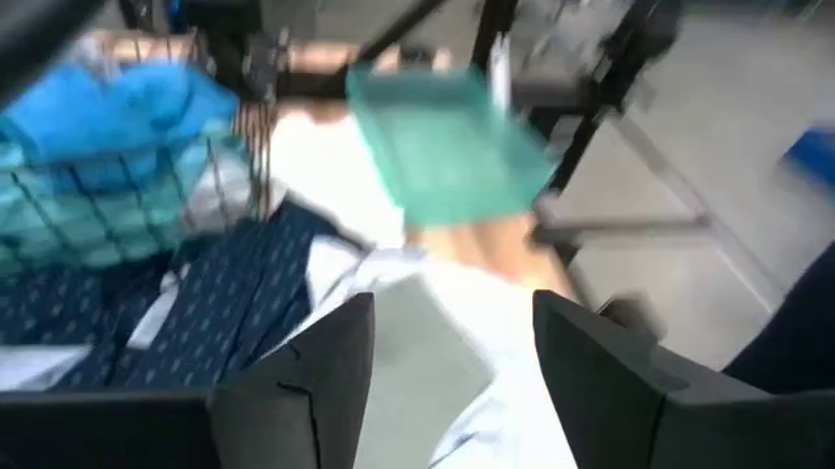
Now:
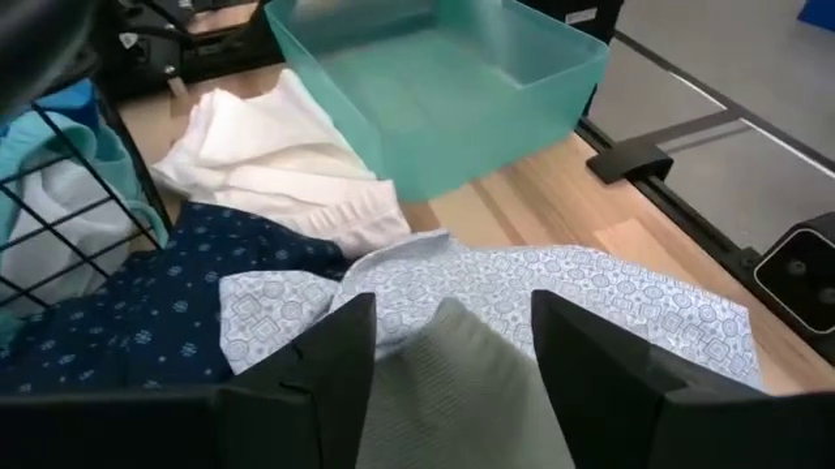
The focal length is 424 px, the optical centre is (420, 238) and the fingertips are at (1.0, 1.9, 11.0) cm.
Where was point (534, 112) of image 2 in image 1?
[501, 194]
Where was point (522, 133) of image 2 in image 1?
[491, 203]
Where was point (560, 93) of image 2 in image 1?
[520, 187]
